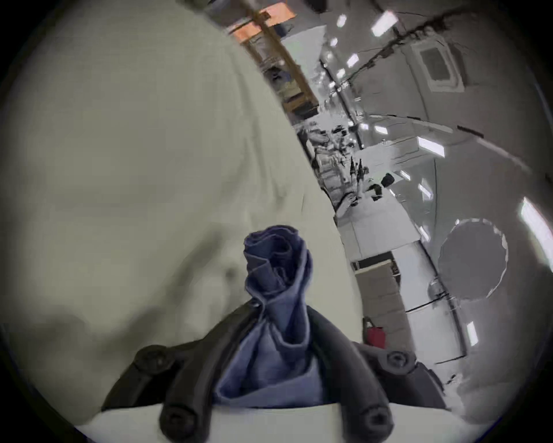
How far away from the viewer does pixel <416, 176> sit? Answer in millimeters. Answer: Approximately 5994 mm.
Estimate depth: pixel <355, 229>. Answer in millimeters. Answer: Approximately 3187 mm.
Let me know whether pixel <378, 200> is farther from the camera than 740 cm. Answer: No.
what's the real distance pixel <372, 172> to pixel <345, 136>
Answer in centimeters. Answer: Approximately 275.0 cm.
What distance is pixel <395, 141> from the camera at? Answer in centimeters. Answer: Approximately 442.3 cm.
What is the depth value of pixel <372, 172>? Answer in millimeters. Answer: Approximately 5125 mm.
